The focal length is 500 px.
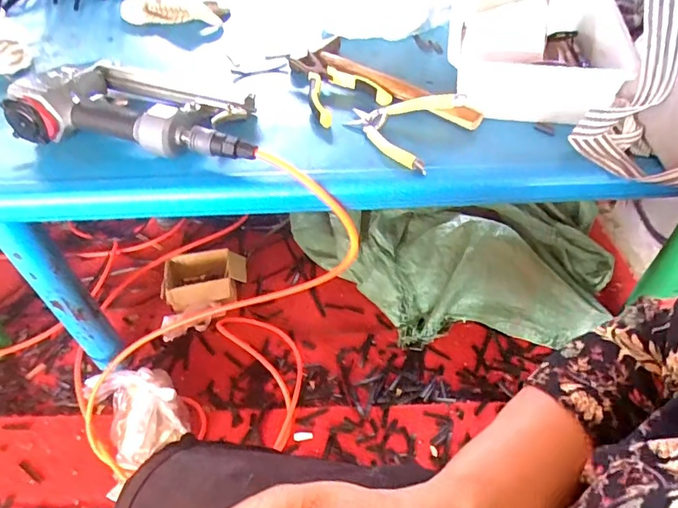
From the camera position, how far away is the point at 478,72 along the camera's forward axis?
568 mm

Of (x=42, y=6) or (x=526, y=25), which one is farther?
(x=42, y=6)

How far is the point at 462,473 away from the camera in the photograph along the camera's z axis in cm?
21.5

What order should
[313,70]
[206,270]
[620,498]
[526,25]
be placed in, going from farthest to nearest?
[206,270]
[526,25]
[313,70]
[620,498]

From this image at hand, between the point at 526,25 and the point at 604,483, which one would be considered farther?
the point at 526,25

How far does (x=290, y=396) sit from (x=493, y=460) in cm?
71.5

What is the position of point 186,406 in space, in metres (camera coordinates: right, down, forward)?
(-0.269, 0.269, 0.873)

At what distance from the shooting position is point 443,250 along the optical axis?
101.5cm

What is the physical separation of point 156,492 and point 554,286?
77.5 cm

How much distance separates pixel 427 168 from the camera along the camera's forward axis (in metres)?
0.549

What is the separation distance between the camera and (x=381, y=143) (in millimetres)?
584

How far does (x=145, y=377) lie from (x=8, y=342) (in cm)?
38.3

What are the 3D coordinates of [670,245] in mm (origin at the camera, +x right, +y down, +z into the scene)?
(504, -13, 755)

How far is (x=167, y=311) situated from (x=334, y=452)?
483 mm

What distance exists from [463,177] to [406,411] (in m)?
0.500

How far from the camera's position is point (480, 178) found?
0.546 meters

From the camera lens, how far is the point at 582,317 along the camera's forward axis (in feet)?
2.963

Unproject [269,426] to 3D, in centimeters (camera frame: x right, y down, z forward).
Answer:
(-12.2, 30.2, 87.1)

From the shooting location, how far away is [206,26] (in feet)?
2.715

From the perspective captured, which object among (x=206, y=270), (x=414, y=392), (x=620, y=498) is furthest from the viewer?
(x=206, y=270)

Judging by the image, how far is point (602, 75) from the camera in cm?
54.8

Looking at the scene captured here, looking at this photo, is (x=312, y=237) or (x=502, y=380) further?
(x=312, y=237)

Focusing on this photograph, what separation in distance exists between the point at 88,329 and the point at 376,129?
60.1 cm
